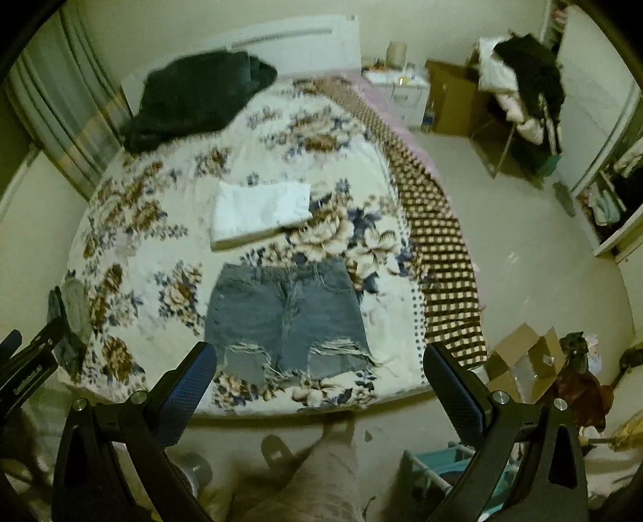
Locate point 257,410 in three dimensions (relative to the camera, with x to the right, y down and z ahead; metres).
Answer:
(-0.175, 0.396, 0.617)

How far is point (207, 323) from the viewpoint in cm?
69.4

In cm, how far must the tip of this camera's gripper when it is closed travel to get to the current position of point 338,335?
55.2

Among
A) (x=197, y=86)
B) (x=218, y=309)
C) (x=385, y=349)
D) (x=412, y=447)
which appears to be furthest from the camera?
(x=197, y=86)

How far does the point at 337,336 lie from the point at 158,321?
1.960 ft

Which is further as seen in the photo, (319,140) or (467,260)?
(319,140)

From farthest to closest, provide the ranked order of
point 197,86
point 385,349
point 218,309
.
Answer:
point 197,86 → point 218,309 → point 385,349

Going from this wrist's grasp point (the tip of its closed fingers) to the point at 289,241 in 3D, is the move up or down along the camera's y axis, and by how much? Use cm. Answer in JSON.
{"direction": "up", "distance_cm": 13.8}

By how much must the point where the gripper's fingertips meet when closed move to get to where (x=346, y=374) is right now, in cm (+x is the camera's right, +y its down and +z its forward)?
(7.4, 24.1, 50.5)

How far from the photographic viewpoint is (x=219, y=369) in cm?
65.4

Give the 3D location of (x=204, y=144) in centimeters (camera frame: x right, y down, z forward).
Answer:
(-60.0, -67.3, 107.3)

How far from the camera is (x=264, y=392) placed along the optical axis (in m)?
0.631

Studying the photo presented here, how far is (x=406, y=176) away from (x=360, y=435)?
44.59 inches

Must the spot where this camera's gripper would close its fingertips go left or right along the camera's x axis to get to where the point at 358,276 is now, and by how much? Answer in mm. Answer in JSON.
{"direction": "right", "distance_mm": 114}

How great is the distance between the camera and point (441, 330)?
2.121 ft

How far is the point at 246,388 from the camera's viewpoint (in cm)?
63.6

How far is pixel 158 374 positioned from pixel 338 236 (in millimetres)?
754

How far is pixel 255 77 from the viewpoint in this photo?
1274 mm

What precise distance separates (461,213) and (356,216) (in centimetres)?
107.6

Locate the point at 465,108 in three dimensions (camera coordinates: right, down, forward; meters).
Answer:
(1.237, -1.394, 1.469)

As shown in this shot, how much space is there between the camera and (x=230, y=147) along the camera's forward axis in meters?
1.036

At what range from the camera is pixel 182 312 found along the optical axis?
2.337 ft

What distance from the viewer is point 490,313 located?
3.732ft

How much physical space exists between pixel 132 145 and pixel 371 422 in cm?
206.5

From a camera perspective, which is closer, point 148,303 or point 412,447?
point 148,303

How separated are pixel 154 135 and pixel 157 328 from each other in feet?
3.761

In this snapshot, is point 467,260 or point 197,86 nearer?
point 467,260
